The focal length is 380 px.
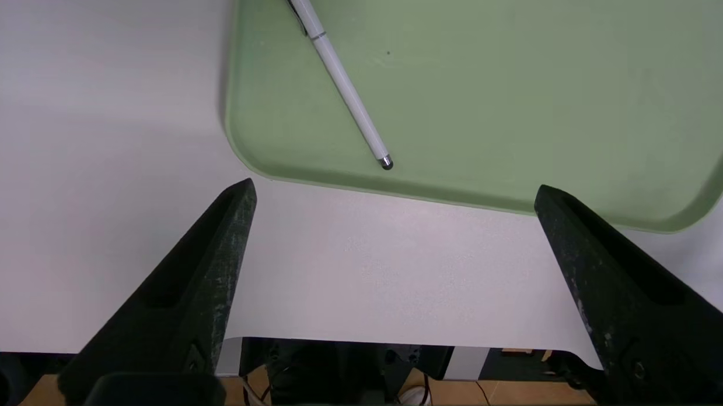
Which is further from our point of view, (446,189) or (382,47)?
(446,189)

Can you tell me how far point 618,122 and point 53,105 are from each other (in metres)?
0.368

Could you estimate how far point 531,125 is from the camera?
0.264 meters

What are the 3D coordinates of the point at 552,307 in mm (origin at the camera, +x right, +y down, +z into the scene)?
(176, 97, 343)

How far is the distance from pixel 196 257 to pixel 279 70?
16.2cm

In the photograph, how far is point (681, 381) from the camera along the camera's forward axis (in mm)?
65

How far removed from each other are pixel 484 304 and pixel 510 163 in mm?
129

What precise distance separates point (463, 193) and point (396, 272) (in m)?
0.081

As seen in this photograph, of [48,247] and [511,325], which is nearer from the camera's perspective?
[48,247]

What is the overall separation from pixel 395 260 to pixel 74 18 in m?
0.245

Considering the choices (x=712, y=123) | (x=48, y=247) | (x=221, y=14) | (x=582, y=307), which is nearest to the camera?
(x=582, y=307)

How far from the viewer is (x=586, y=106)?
0.265m

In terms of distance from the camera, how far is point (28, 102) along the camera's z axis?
207 millimetres

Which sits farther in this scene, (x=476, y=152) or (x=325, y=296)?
(x=325, y=296)

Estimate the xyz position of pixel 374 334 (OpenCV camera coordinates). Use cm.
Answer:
(1.2, 11.2, 31.9)

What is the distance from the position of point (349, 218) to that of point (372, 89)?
90 mm

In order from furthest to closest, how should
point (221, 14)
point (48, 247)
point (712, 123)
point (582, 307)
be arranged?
point (712, 123) → point (48, 247) → point (221, 14) → point (582, 307)

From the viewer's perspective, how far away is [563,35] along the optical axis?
24.2cm

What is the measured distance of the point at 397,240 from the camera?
0.285 metres

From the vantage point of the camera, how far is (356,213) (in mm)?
270

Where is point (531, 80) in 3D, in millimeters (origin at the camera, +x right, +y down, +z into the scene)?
(114, -82, 250)

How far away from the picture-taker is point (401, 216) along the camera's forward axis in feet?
0.908

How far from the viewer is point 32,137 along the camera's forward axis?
214 millimetres
